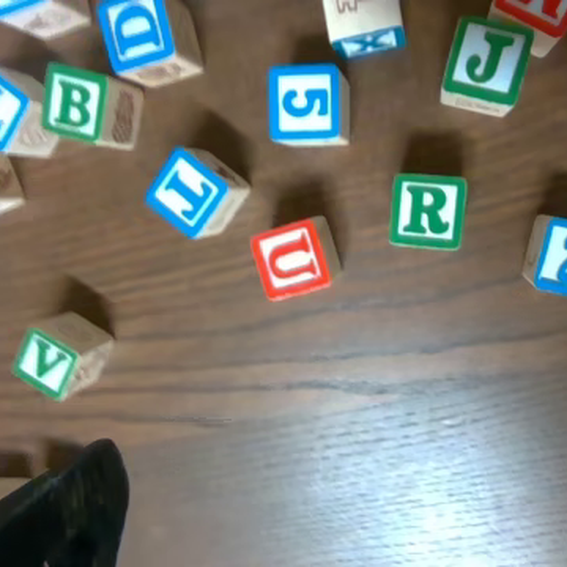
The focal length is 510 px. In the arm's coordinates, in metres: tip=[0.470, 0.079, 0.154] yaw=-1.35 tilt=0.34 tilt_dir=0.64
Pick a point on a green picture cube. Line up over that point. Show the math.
Green picture cube: at (429, 196)
Going straight down, the gripper lands at: (403, 313)
Offset right in the image: about 0.012 m
Offset up in the image: about 0.056 m
Image right, in the arm's axes = (cos(yaw), sin(yaw)) = (cos(-1.35), sin(-1.35)) = (0.219, -0.976)
Image up, in the arm's axes = (-sin(yaw), cos(yaw)) = (0.976, 0.219)
Move = offset right * image right + offset up * image up = 0.012 * (0.219, -0.976) + 0.056 * (0.976, 0.219) = (0.057, 0.001) m
Goal = tip + move = (0.470, 0.079) + (0.057, 0.001) = (0.527, 0.080) m
Distance to move = sqrt(0.057^2 + 0.001^2) = 0.057 m
Lined up before moving (within 0.02 m)? 0.057 >= 0.02, so no
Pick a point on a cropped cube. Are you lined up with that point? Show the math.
Cropped cube: at (309, 88)
Going straight down, the gripper lands at: (403, 313)
Offset right in the image: about -0.038 m
Offset up in the image: about 0.100 m
Image right, in the arm's axes = (cos(yaw), sin(yaw)) = (cos(-1.35), sin(-1.35)) = (0.219, -0.976)
Image up, in the arm's axes = (-sin(yaw), cos(yaw)) = (0.976, 0.219)
Move = offset right * image right + offset up * image up = -0.038 * (0.219, -0.976) + 0.100 * (0.976, 0.219) = (0.089, 0.059) m
Goal = tip + move = (0.470, 0.079) + (0.089, 0.059) = (0.559, 0.138) m
Distance to move = sqrt(0.089^2 + 0.059^2) = 0.107 m
Lined up (within 0.02 m)? 0.107 >= 0.02, so no
